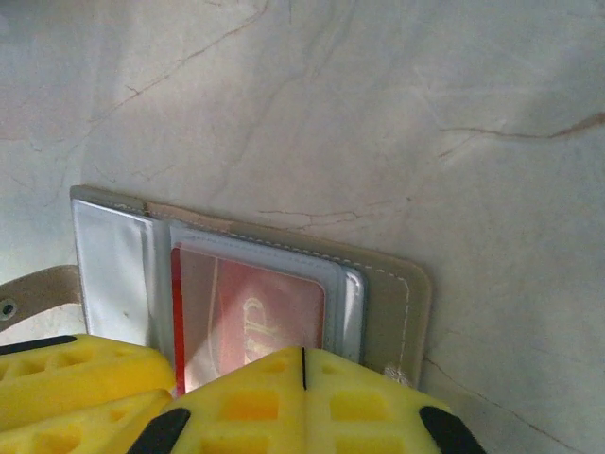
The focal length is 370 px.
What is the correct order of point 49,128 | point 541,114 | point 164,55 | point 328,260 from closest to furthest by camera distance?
1. point 541,114
2. point 328,260
3. point 164,55
4. point 49,128

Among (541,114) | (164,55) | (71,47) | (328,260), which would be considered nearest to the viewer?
(541,114)

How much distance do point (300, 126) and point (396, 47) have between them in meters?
0.028

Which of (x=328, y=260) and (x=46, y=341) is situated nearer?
(x=328, y=260)

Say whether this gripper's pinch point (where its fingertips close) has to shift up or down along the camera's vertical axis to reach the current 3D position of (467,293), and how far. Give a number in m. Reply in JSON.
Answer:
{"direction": "up", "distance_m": 0.022}

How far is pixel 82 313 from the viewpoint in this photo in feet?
0.634

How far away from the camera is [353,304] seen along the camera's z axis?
0.285 ft

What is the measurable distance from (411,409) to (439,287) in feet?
0.089

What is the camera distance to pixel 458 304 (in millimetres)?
78

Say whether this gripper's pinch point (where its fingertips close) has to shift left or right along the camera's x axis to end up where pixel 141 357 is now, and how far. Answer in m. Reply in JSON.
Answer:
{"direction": "left", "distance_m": 0.054}

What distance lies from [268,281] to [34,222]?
0.582 ft

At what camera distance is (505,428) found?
0.078 m

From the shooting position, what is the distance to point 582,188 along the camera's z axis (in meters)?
0.062

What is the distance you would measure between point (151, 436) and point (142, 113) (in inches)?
4.15

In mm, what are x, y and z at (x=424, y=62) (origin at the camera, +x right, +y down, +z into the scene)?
(25, -32, 72)

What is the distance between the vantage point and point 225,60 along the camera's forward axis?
0.330ft

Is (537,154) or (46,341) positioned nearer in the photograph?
(537,154)

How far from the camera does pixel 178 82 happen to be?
11.3cm

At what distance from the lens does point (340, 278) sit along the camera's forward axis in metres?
0.087

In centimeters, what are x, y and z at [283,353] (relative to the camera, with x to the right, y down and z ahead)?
(-0.3, 2.9, 8.6)

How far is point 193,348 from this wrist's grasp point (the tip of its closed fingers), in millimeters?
48

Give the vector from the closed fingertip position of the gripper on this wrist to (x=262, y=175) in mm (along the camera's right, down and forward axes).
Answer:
(-11, -50, 9)

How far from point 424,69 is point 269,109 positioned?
0.040 metres

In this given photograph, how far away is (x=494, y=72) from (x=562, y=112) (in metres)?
0.013

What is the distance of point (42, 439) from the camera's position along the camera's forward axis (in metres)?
0.091

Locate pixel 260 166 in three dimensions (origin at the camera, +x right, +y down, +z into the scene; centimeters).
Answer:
(-1.0, -1.7, 10.2)

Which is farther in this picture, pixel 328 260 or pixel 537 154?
pixel 328 260
